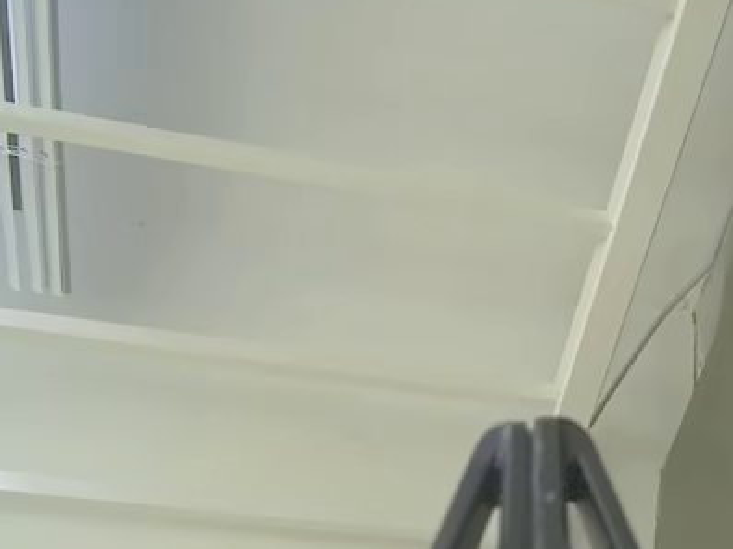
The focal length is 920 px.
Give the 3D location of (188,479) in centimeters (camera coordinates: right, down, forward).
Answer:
(-18.9, 22.3, 100.2)

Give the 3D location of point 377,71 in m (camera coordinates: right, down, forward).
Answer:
(0.015, -0.188, 0.873)

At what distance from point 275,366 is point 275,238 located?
0.16m

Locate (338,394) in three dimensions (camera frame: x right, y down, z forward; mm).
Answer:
(-28, 137, 1046)

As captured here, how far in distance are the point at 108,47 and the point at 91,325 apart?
0.825 feet

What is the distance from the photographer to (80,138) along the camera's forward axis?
0.79 metres

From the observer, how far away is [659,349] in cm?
106.5

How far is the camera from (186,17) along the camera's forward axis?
85.9 centimetres

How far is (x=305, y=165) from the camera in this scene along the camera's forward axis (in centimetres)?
78.7

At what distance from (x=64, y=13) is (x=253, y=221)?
25.0 cm

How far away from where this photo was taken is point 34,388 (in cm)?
102.2

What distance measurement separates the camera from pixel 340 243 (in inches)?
38.43

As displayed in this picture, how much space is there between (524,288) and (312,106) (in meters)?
0.30

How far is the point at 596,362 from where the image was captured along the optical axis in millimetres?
854

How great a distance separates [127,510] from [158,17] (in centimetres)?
49.6

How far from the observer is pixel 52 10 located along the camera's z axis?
0.84 meters

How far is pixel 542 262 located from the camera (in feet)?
3.19
